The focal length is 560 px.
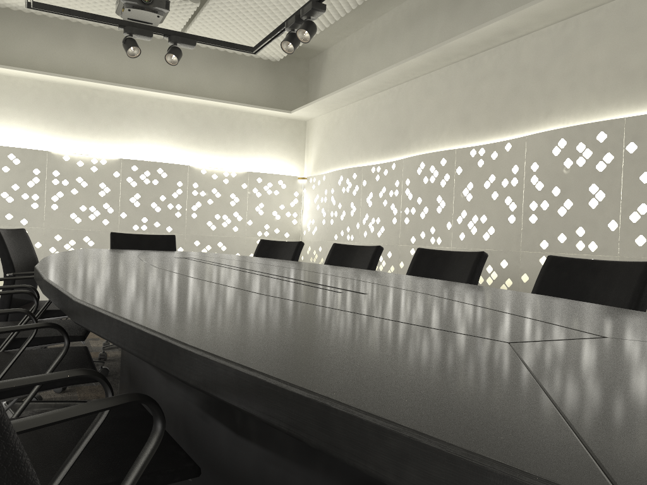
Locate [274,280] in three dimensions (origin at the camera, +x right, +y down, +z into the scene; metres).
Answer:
(-0.13, 0.10, 1.53)

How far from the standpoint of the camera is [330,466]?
86 centimetres

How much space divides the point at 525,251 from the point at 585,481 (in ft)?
9.90

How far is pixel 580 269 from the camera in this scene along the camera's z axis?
1.70m

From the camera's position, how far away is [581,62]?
293 cm

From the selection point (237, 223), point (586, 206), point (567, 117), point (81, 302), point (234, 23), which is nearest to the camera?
point (81, 302)

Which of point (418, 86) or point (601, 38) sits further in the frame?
point (418, 86)

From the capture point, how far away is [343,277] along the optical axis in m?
1.75

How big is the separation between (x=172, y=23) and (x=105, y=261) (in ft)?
10.6

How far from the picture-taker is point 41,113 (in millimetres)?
4823

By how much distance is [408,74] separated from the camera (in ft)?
13.6

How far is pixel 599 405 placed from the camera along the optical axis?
16.6 inches

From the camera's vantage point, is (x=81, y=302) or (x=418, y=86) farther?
(x=418, y=86)

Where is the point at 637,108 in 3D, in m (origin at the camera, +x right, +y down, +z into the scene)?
(1.48, -0.63, 2.64)

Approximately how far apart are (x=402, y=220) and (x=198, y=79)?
8.53 feet

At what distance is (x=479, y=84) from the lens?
3.61 metres

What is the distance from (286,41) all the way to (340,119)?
78.4 inches

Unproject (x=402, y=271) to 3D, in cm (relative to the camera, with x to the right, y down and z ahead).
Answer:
(59, 21, 416)

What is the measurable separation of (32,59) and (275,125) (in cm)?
226

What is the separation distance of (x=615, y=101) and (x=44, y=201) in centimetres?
428

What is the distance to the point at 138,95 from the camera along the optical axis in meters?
5.16

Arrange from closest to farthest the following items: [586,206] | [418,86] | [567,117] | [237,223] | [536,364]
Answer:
1. [536,364]
2. [586,206]
3. [567,117]
4. [418,86]
5. [237,223]

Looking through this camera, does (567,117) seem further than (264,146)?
No
